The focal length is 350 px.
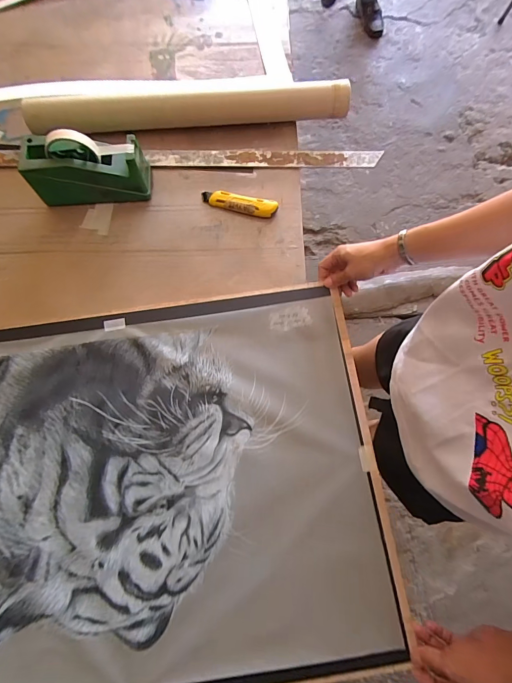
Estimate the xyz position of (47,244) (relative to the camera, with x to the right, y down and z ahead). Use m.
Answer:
(-0.386, -0.180, 0.634)

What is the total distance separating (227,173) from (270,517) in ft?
2.06

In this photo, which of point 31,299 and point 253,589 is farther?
point 31,299

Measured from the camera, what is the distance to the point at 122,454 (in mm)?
540

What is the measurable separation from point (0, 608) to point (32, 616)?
0.05m

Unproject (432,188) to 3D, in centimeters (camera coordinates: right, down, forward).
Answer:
(81.2, -70.3, 159.0)

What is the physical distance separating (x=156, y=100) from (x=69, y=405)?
1.906 feet

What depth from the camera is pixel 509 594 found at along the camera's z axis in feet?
3.87

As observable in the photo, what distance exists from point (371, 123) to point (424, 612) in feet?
6.67

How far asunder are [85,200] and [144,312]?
0.841 ft

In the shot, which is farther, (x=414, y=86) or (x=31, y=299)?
(x=414, y=86)

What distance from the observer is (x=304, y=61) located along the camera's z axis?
5.915 feet

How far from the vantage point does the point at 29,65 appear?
29.54 inches

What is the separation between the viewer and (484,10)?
1.91 meters

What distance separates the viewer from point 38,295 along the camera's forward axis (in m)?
0.61

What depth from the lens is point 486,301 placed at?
36.6cm

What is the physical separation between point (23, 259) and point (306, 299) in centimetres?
52.3

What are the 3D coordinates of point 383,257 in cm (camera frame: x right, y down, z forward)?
(19.2, -12.7, 52.4)

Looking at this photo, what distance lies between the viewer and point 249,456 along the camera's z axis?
53.8 centimetres

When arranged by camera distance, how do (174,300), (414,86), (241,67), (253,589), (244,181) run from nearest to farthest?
1. (253,589)
2. (174,300)
3. (244,181)
4. (241,67)
5. (414,86)

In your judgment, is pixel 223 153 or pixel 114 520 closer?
pixel 114 520

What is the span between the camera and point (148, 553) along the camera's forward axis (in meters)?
0.50

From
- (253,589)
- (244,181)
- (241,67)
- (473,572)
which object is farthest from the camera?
(473,572)
